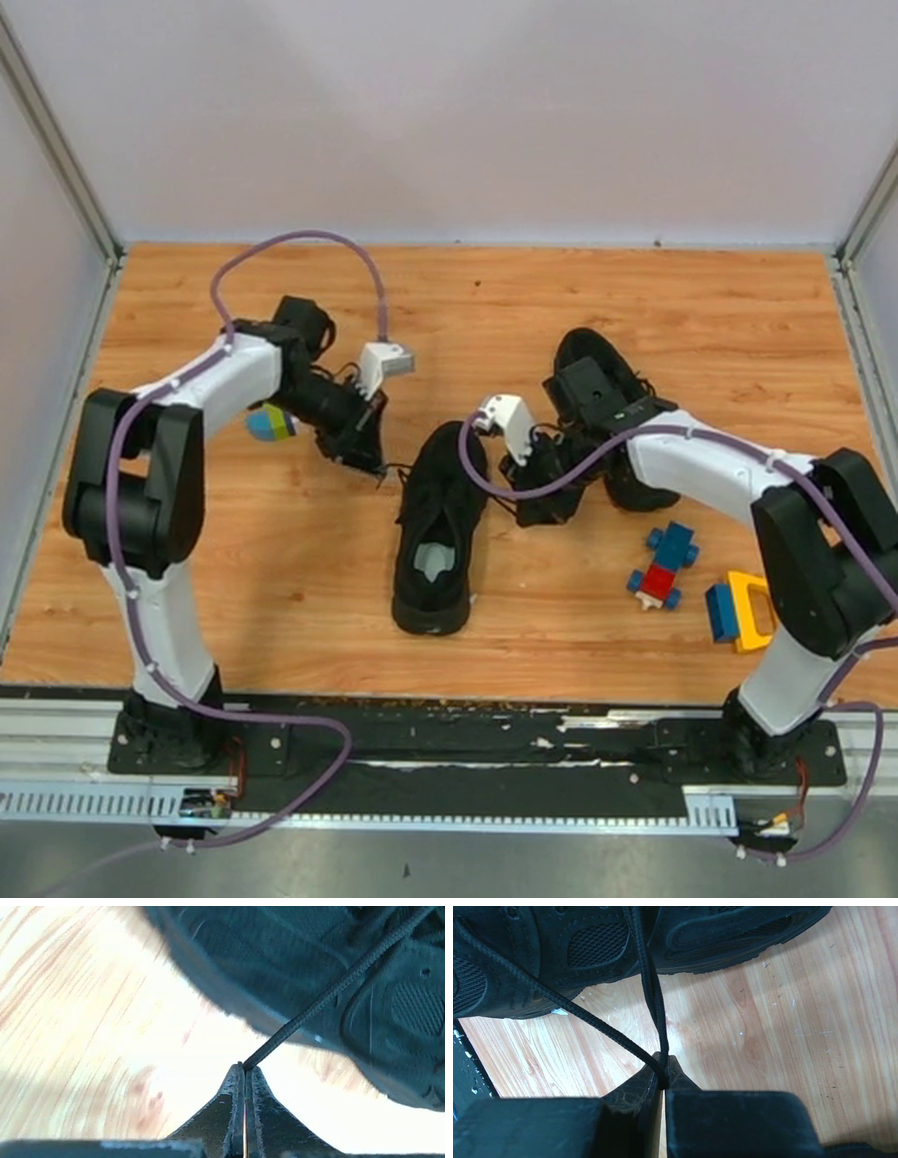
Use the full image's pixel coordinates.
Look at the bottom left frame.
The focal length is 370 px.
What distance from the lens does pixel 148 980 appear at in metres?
0.175

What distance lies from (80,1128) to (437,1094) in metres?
0.174

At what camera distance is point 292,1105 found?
0.226 meters

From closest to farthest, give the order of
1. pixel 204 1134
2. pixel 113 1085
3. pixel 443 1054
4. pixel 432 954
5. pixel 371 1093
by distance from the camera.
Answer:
1. pixel 204 1134
2. pixel 432 954
3. pixel 443 1054
4. pixel 113 1085
5. pixel 371 1093

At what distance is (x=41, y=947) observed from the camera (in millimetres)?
155

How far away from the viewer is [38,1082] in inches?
6.48

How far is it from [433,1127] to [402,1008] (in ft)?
0.660

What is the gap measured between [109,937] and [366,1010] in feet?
0.373

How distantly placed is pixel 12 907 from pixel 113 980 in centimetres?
4.6

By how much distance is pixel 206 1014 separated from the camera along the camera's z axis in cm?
19.0

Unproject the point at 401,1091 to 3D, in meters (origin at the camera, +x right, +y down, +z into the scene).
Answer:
(0.107, 0.036, 0.212)

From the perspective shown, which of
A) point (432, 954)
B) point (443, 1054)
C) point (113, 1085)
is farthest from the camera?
point (113, 1085)

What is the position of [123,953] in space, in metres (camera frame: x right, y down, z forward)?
(-0.044, -0.035, 0.168)

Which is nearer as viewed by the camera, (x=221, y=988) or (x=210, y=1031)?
(x=221, y=988)

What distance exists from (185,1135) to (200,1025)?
113 mm

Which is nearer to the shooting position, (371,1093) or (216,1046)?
(216,1046)

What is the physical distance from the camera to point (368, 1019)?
0.494 feet

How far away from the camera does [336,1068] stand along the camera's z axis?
0.771 feet

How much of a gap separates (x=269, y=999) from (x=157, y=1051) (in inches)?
2.47

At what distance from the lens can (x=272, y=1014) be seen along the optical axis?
166 mm

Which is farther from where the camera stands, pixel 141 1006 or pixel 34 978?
pixel 141 1006

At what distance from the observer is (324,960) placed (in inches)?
5.39

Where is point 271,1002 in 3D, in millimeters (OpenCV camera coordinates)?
(22, -13, 158)
